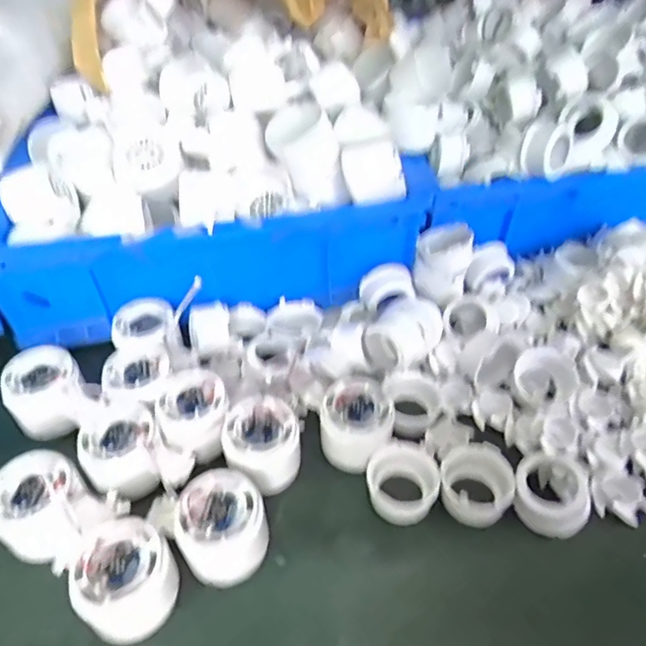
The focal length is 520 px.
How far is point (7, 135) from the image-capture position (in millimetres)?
566

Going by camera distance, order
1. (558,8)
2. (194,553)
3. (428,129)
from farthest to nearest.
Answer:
(558,8), (428,129), (194,553)

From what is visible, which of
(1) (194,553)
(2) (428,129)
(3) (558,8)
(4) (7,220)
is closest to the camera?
(1) (194,553)

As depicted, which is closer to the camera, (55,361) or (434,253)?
(55,361)

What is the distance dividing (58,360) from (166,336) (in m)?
0.090

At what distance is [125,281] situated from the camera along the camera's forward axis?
0.488m

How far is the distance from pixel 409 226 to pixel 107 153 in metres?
0.318

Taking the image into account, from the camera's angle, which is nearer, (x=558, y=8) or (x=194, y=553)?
(x=194, y=553)

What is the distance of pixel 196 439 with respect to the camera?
412 millimetres

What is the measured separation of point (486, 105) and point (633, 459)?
39.3cm

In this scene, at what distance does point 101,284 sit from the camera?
485mm

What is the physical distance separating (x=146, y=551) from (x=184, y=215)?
27.3 centimetres

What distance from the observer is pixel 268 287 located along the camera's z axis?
52.0 centimetres

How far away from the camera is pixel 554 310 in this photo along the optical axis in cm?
53.2

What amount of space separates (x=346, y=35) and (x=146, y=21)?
24.2 cm

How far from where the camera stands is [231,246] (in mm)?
476

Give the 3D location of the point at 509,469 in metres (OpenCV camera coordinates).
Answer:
(0.142, 0.112, 0.399)

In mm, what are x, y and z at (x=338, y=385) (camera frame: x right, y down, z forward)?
(13, 52, 429)

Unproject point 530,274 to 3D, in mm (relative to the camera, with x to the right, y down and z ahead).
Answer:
(222, -52, 559)

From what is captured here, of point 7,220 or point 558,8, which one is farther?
point 558,8

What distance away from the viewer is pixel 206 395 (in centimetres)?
42.7

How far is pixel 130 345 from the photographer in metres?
0.465

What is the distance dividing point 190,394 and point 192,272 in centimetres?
12.4
